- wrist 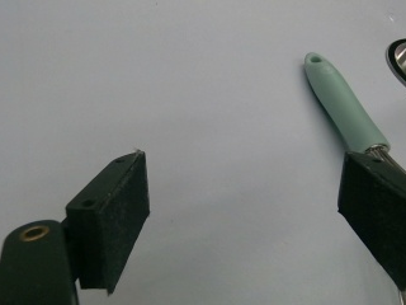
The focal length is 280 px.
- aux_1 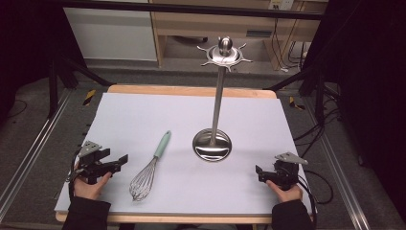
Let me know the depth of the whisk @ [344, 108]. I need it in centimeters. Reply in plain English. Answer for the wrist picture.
19.8 cm or so.
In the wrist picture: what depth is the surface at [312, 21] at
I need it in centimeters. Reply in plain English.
That's 32.6 cm.
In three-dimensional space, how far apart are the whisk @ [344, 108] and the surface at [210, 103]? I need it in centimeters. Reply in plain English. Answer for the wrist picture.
I'd say 10.1 cm.
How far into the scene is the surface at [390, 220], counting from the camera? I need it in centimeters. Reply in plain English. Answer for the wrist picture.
It's about 7.3 cm away.
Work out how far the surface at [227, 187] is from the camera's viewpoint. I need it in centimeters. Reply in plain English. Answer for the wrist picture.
The camera is 17.2 cm from the surface at [227, 187].
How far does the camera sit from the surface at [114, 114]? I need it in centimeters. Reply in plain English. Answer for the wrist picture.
It's roughly 19.9 cm from the lens.
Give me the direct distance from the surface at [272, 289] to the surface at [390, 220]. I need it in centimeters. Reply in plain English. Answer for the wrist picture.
The distance is about 8.4 cm.
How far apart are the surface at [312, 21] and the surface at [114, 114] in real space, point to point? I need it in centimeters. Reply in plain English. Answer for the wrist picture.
Approximately 26.9 cm.
